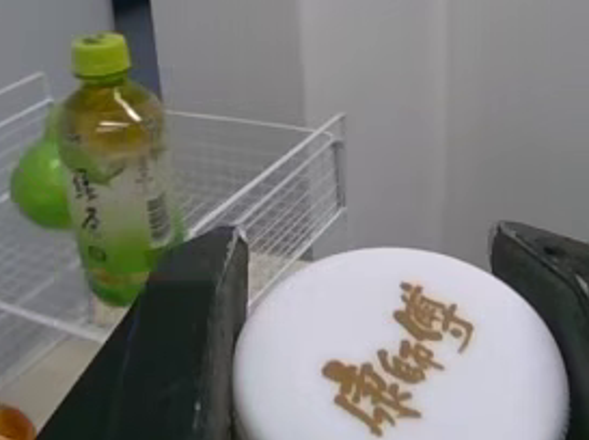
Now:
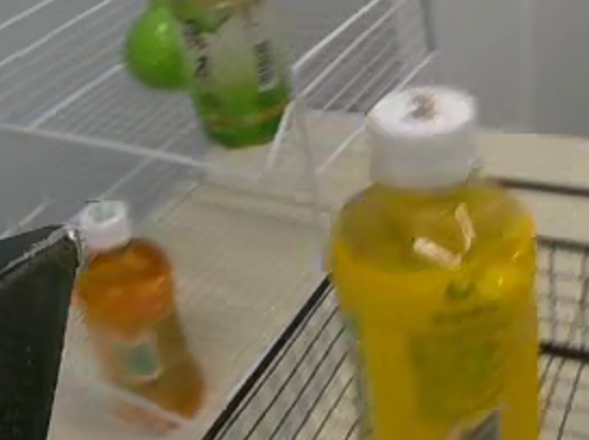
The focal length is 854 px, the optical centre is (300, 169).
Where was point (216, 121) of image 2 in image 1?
[101, 276]
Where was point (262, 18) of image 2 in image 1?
[158, 172]
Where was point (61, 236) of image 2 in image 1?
on the gripper
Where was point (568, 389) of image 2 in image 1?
out of view
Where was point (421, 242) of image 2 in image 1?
out of view
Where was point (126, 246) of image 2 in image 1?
out of view
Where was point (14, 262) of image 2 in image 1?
on the gripper
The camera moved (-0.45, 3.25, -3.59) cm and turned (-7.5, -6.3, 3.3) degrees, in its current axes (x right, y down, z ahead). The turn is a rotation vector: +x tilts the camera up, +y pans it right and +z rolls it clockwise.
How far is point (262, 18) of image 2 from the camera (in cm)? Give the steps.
In image 1: (158, 172)
Lens distortion: small
Without the rotation = (158, 172) rotated by (7.5, 6.3, -3.3) degrees = (250, 66)
Parallax in y = 66 - 18 = 48 px
Pixels from centre = 66 - 169 = -103 px
Depth = (focal length × move down - pixels from centre × move ahead) / parallax = (854 × 3.25 - (-103) × (-3.59)) / 48 = (2775.5 - 369.77) / 48 = 2405.73 / 48 = 50.1 cm
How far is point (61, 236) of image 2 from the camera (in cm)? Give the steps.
In image 1: it moves with the camera, so can't triangulate
Estimated depth ≈ 9.6 cm
